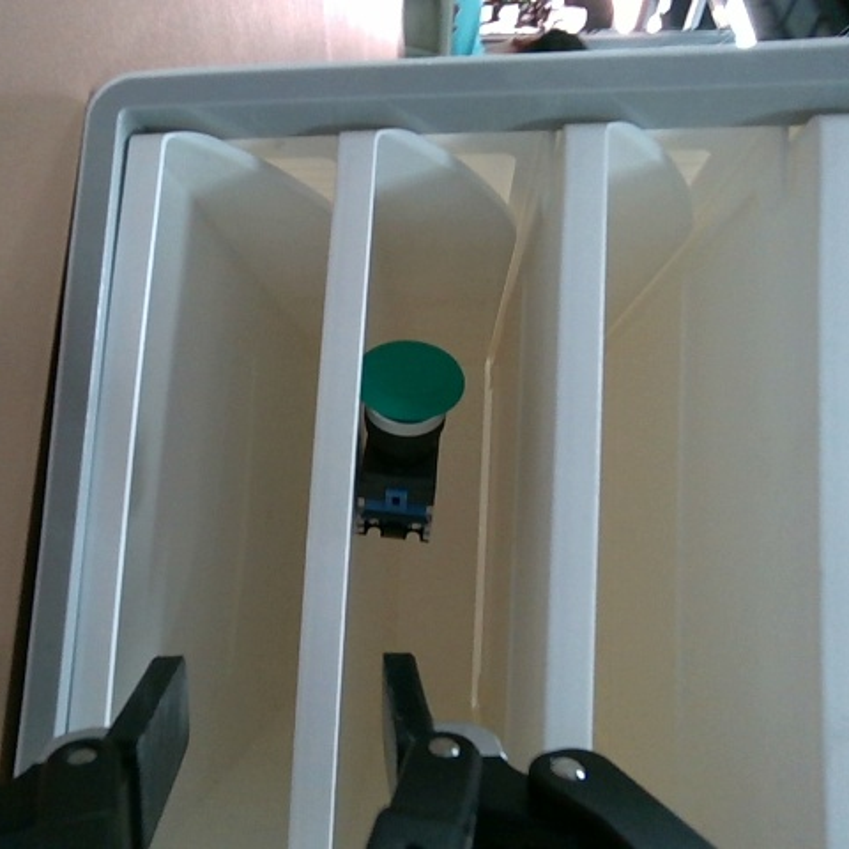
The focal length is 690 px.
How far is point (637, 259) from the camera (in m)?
0.275
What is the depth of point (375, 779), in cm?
24.0
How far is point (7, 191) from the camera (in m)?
0.180
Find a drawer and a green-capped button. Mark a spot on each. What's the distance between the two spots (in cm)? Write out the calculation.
Drawer: pixel (328, 444), depth ≈ 19.5 cm
Green-capped button: pixel (411, 398), depth ≈ 23.4 cm
Offset in the image plane ≈ 3.2 cm
Depth offset = 23.4 − 19.5 = 3.9 cm
Distance = √(offset in the image plane² + depth offset²) = √(3.2² + 3.9²) = 5.0 cm
